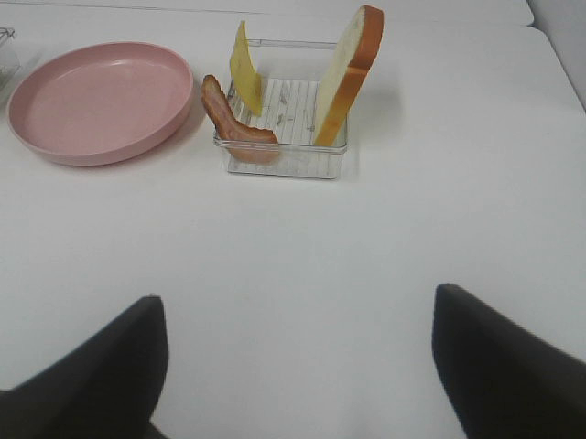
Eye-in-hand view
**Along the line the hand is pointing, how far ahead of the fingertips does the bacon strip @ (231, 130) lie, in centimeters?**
35.2 centimeters.

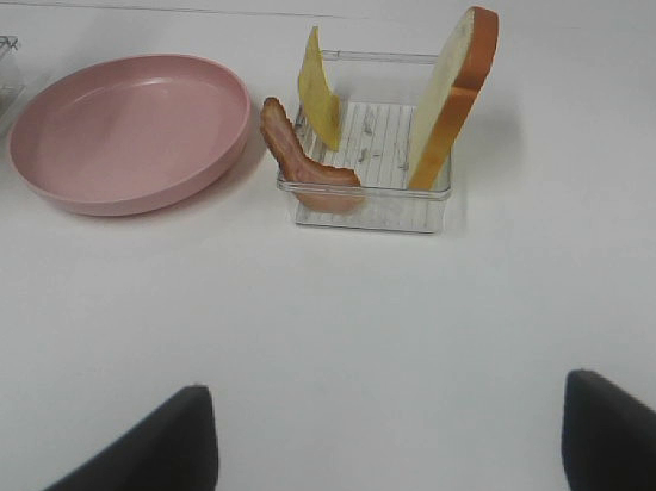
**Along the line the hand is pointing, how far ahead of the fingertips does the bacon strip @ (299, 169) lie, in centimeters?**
35.2 centimeters.

